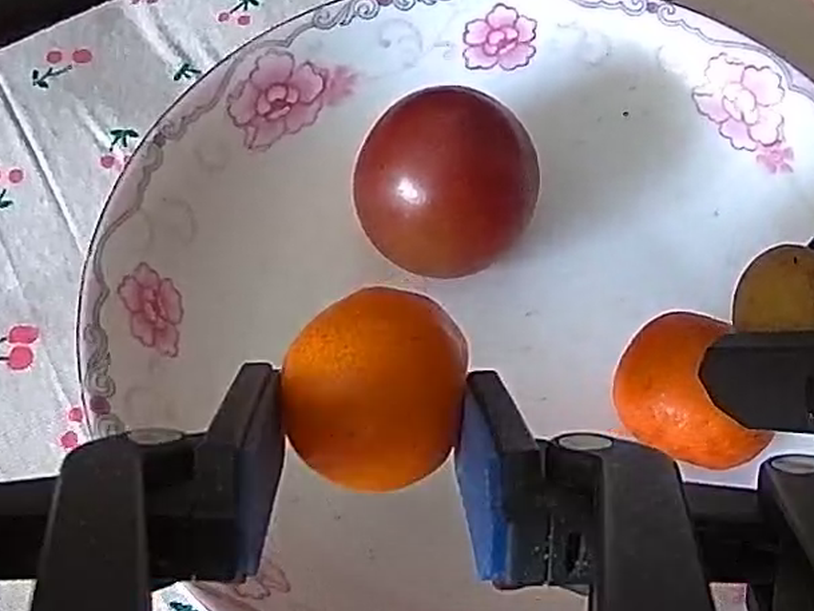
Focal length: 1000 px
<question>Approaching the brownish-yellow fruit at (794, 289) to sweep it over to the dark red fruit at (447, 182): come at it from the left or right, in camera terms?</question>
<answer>right</answer>
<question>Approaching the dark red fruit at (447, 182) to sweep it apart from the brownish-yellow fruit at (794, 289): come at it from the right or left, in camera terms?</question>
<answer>right</answer>
